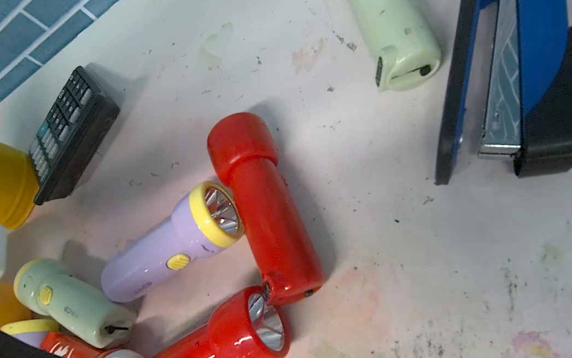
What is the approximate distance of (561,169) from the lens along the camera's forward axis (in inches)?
7.26

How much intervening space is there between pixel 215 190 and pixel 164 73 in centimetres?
18.8

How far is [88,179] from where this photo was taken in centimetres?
39.6

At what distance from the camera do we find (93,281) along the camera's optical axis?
33.9 cm

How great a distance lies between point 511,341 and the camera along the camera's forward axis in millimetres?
179

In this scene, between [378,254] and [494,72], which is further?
[378,254]

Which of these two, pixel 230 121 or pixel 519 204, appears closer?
pixel 519 204

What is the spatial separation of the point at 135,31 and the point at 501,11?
376 mm

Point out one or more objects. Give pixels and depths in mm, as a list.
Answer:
- lilac flashlight (165, 252): 261 mm

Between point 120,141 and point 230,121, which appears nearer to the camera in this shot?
point 230,121

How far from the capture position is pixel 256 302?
0.697 feet

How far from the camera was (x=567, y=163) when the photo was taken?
0.179 metres

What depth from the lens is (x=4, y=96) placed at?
0.606 meters

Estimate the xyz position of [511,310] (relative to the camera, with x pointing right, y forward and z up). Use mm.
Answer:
(113, 183, -62)

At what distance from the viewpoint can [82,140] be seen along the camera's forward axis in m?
0.378

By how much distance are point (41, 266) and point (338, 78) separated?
0.981 ft

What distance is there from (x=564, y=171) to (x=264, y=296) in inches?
6.49

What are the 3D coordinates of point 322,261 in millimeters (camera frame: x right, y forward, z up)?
(24, 238, -51)
